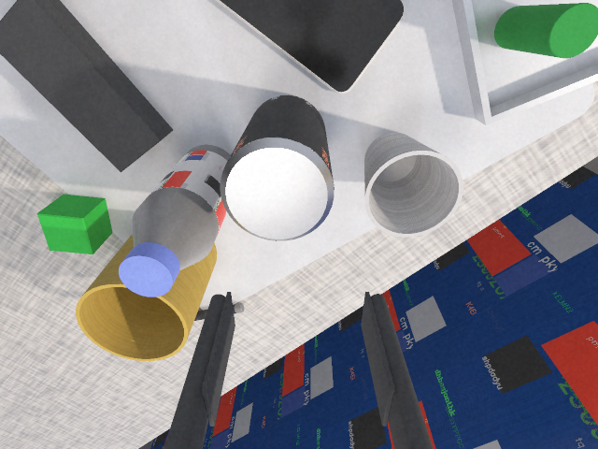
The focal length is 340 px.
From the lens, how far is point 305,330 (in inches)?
16.83

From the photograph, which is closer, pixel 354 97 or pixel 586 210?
pixel 354 97

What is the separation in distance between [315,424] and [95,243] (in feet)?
2.083

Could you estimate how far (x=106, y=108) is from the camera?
261mm

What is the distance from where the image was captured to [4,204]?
1.124 feet

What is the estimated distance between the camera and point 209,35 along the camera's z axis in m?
0.260

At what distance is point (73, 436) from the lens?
1.884 feet

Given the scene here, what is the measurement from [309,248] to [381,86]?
17.0cm

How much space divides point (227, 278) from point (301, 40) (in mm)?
251

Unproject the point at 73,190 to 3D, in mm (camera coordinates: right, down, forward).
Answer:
(-219, -33, 332)

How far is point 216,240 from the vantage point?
0.359 m

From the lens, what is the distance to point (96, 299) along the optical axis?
0.974 feet

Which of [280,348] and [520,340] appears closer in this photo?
[280,348]

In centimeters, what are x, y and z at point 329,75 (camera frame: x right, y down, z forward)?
(2.4, -11.6, 26.5)

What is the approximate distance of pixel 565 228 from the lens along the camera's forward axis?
615 millimetres

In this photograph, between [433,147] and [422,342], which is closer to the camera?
[433,147]

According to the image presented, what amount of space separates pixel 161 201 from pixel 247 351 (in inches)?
11.72

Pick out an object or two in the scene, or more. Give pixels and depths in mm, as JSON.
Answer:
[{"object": "mug", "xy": [141, 316], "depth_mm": 334}, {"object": "cube", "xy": [76, 224], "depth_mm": 304}, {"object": "can", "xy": [279, 172], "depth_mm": 186}, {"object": "block", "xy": [80, 79], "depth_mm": 251}, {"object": "cup", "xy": [409, 186], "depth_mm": 300}, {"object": "cylinder", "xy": [548, 29], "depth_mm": 194}]
